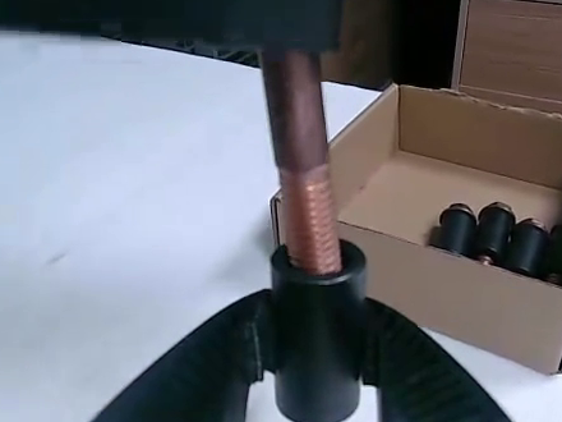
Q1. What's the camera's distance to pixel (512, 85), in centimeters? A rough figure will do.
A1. ~134cm

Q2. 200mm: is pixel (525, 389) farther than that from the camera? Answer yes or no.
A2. Yes

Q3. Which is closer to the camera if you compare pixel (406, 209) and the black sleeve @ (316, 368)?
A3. The black sleeve @ (316, 368)

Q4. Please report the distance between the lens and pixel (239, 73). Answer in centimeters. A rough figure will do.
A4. ~57cm

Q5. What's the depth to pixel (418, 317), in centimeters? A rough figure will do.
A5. ~29cm

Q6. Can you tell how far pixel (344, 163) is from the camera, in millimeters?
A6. ~355mm

